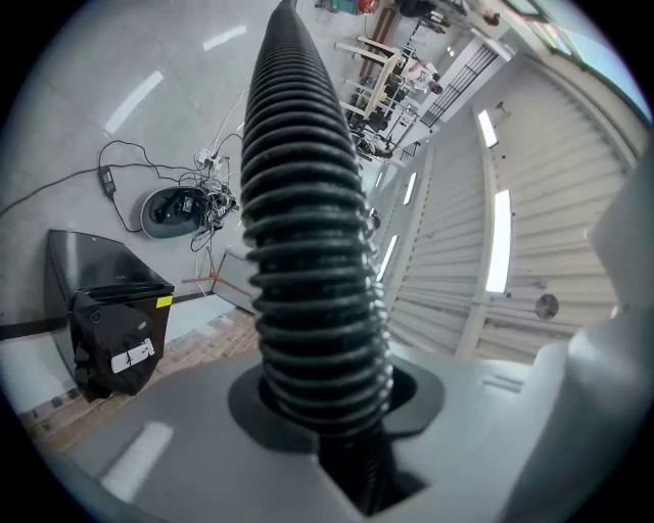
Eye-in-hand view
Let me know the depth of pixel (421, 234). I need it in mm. 3069 mm
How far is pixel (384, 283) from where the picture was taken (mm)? 3539 mm
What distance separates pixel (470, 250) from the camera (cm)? 172.0 cm
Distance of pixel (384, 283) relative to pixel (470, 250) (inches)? 80.8 in
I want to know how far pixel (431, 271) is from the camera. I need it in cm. 237.3 cm
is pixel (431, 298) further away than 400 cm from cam no
